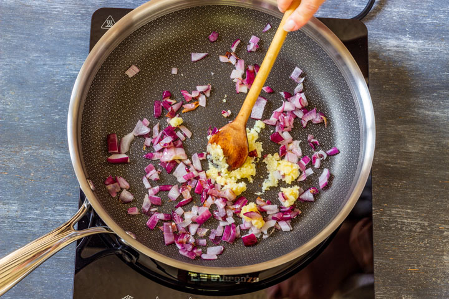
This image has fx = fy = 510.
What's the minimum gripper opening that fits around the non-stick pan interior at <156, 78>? 258 mm
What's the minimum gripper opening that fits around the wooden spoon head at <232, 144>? 42 mm
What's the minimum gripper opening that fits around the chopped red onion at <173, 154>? 12 mm
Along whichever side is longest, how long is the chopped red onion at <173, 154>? 25 mm
